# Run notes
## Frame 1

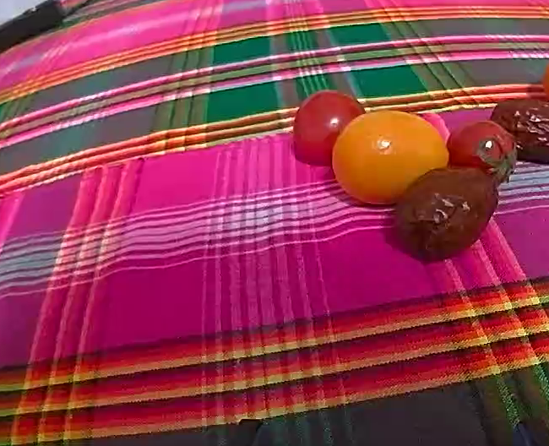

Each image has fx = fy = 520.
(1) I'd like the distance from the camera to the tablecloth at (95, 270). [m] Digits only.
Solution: 0.19
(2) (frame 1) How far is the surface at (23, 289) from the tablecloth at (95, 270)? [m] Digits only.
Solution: 0.03
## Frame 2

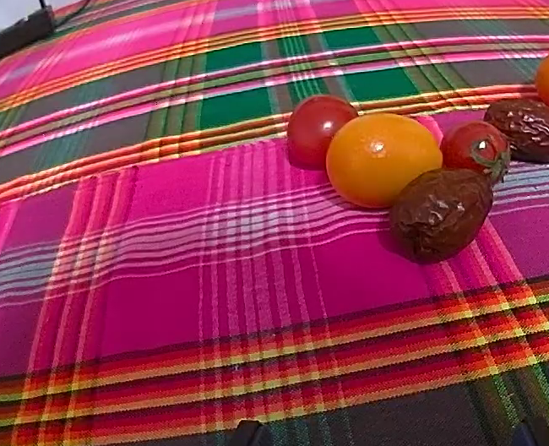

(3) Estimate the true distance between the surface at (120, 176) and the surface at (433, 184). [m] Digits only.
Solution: 0.14
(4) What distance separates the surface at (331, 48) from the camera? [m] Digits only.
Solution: 0.31
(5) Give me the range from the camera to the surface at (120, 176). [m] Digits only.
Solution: 0.23
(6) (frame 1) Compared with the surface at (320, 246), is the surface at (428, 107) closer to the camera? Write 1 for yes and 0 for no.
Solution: 0
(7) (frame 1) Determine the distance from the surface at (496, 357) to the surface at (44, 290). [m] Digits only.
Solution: 0.16
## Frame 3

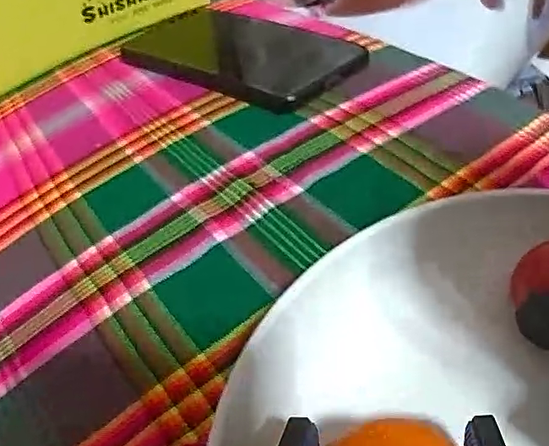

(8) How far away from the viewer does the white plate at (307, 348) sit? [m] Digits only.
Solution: 0.14
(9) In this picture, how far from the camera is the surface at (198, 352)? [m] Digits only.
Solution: 0.16
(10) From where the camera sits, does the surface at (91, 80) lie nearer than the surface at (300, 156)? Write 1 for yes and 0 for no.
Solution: 0
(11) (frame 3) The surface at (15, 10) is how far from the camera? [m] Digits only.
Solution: 0.32
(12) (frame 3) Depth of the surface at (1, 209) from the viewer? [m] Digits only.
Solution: 0.24
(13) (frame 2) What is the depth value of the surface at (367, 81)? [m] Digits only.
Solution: 0.26
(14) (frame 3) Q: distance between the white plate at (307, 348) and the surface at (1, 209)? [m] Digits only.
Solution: 0.19
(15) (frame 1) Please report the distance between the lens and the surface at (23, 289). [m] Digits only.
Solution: 0.19
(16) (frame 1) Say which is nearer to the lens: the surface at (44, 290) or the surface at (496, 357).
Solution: surface at (496, 357)
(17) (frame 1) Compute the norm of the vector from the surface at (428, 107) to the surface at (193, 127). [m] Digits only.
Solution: 0.11
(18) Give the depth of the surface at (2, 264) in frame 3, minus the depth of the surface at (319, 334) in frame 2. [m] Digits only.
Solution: 0.06
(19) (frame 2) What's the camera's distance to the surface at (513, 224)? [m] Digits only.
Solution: 0.17
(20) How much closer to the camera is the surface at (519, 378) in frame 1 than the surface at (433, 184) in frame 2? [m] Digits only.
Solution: 0.03
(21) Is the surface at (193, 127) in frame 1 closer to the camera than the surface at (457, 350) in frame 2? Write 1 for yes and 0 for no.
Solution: 0
